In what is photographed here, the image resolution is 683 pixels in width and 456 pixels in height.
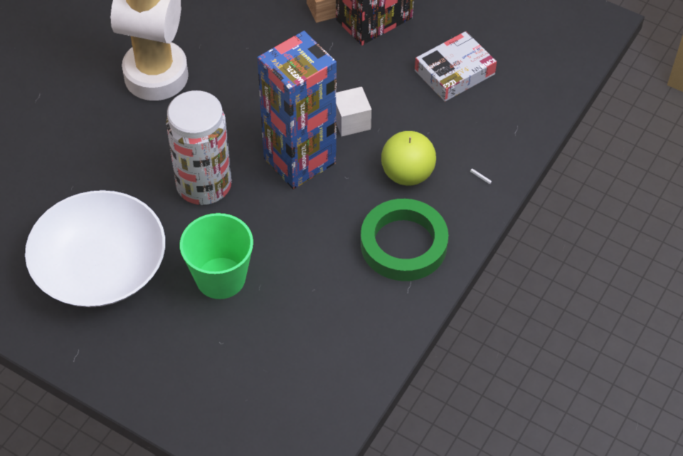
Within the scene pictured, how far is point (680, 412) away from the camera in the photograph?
2499 millimetres

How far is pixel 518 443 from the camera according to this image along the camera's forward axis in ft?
8.071

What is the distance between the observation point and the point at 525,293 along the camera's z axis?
104.17 inches

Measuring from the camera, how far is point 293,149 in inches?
66.27

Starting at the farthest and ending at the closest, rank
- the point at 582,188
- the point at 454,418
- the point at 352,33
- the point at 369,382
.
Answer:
the point at 582,188
the point at 454,418
the point at 352,33
the point at 369,382

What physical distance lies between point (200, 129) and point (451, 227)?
349 mm

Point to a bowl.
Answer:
(95, 248)

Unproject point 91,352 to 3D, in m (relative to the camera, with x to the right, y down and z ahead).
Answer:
(-0.301, 0.149, 1.609)

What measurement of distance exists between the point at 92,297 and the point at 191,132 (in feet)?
0.780

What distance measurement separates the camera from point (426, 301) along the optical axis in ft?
5.423

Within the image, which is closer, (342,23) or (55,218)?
(55,218)

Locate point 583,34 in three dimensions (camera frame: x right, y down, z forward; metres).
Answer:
(0.345, -0.276, 1.911)

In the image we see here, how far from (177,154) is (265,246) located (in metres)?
0.161

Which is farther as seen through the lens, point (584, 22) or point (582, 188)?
point (582, 188)

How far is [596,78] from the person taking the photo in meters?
1.864

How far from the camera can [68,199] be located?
168.8cm

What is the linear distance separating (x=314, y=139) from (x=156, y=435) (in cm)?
42.3

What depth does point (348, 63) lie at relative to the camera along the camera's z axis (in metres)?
1.876
